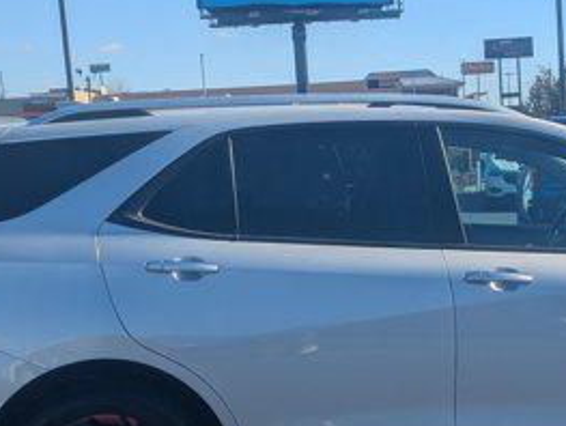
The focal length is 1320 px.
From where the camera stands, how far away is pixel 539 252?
5083mm

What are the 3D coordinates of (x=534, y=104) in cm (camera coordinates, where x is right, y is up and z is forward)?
(976, 424, 5099)

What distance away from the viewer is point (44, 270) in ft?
16.6

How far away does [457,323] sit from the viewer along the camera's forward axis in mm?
4945

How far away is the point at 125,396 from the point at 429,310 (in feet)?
3.89

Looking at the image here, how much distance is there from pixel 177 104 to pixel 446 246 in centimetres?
141

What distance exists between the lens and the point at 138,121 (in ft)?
17.7

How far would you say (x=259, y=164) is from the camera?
5.27 metres

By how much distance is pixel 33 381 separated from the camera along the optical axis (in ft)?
16.5

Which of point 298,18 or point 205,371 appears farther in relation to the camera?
point 298,18

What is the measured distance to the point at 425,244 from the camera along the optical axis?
5105 mm

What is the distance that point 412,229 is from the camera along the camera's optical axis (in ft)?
16.9

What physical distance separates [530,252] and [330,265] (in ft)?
2.58

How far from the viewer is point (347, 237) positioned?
16.9ft

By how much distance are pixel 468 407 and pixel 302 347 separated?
68 cm

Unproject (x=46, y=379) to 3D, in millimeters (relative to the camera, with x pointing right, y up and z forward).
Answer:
(-885, -628, 5024)

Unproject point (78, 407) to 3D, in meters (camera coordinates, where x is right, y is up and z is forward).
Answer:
(-0.76, -0.73, 4.97)

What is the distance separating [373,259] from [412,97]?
1.06m

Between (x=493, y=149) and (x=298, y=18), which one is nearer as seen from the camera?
(x=493, y=149)

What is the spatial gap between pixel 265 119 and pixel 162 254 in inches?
28.1
